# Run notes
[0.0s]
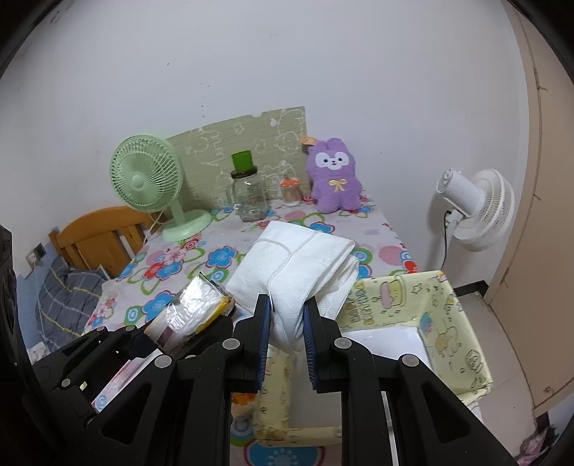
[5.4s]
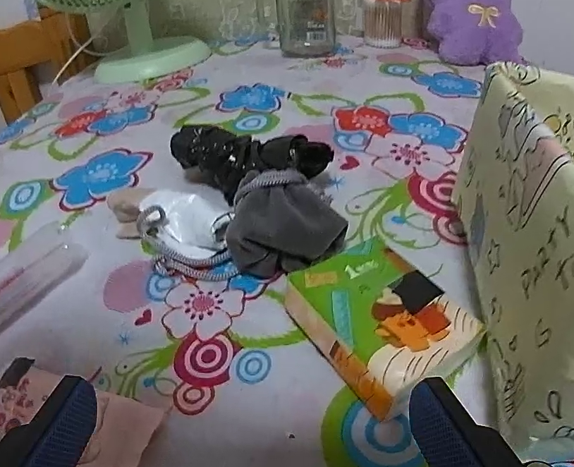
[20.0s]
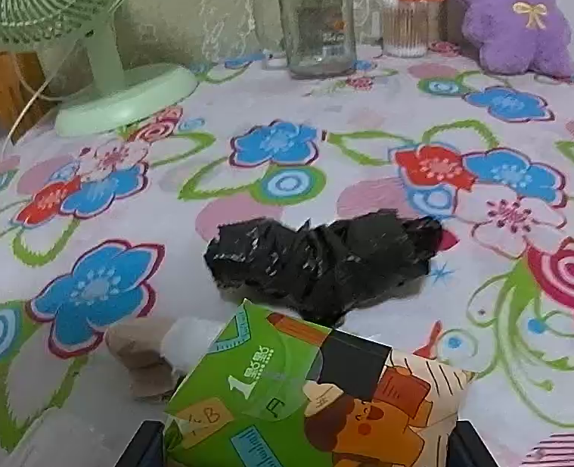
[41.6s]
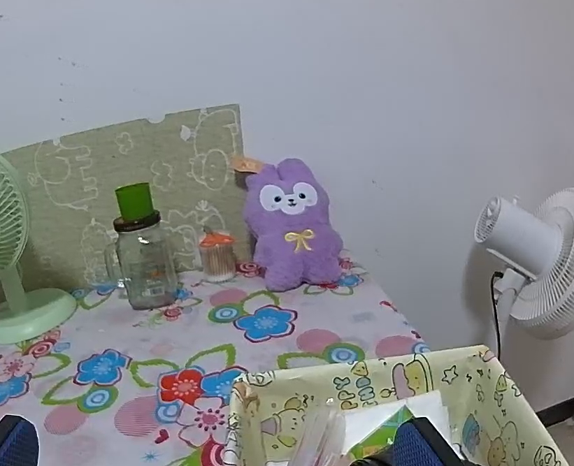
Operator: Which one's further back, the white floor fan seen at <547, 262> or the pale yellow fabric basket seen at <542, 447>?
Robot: the white floor fan
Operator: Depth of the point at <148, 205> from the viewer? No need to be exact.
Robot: about 24 inches
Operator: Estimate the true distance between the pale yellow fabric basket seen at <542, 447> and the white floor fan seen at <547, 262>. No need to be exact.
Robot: about 23 inches
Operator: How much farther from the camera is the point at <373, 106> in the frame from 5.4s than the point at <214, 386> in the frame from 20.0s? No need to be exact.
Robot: 11 inches
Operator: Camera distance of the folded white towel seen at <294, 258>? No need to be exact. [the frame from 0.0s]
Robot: about 5 inches
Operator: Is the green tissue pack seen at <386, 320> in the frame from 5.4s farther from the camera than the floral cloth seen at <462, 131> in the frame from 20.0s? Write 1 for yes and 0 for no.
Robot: 0
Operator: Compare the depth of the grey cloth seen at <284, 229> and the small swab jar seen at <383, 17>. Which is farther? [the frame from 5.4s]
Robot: the small swab jar
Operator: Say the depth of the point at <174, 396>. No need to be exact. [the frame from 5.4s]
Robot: about 7 inches
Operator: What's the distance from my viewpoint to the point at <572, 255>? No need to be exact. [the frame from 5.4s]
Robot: about 4 inches
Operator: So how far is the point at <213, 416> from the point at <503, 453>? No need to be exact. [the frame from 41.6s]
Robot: about 11 inches
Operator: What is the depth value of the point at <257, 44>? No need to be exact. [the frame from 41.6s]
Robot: about 27 inches
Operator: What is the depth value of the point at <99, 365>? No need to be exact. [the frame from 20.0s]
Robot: about 8 inches
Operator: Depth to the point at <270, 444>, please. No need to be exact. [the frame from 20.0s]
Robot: about 4 inches
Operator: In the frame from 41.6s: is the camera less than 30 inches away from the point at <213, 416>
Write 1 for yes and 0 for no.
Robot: 1
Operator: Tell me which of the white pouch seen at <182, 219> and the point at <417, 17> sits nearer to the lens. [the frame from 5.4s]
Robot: the white pouch seen at <182, 219>
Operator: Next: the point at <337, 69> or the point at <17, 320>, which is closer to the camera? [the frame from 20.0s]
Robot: the point at <17, 320>
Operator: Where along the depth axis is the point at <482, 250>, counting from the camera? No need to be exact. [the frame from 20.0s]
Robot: about 9 inches
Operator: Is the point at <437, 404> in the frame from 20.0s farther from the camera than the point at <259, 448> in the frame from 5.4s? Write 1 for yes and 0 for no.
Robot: 0
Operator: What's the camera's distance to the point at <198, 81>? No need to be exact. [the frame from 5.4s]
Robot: about 20 inches
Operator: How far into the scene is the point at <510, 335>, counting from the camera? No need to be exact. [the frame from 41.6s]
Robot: about 38 inches
